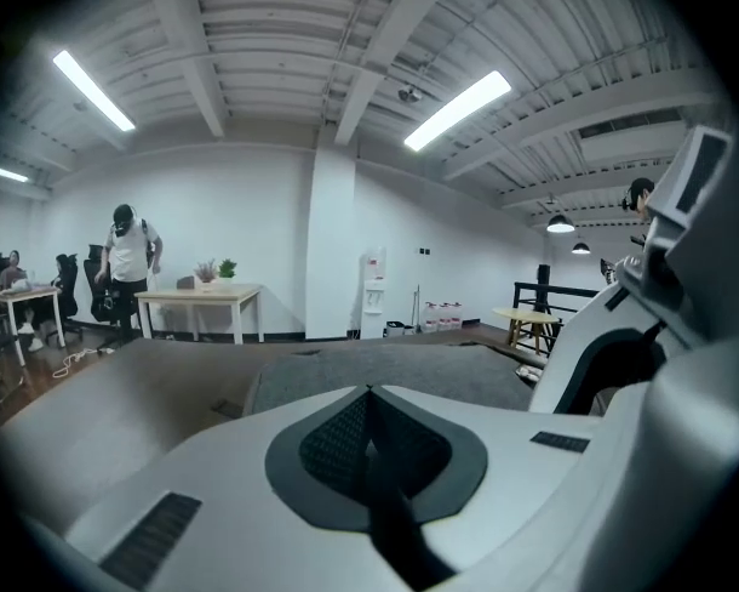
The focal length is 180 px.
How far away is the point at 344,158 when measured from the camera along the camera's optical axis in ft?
6.94

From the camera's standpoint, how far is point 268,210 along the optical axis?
207.0 centimetres

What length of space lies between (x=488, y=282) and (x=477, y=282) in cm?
42.4

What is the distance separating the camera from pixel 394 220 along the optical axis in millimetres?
2761

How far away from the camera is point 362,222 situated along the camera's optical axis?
2590mm

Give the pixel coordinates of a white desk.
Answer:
[198, 296]

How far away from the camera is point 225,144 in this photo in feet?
5.30

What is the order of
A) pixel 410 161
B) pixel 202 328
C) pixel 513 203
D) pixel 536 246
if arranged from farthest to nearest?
pixel 536 246 → pixel 513 203 → pixel 410 161 → pixel 202 328

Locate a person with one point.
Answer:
(129,259)

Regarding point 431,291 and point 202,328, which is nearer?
point 202,328

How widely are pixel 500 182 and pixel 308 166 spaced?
12.908 ft

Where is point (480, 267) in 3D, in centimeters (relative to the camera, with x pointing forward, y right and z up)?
(363.2, 244.4, 61.8)

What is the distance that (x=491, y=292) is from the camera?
12.834ft

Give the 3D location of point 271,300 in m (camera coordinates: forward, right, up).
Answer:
(2.289, -1.314, -0.062)

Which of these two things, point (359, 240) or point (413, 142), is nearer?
point (413, 142)

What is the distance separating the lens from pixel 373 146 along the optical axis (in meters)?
2.37

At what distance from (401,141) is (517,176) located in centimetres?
256.3

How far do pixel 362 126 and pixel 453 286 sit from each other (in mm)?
3180

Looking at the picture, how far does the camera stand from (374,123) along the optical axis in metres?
1.97
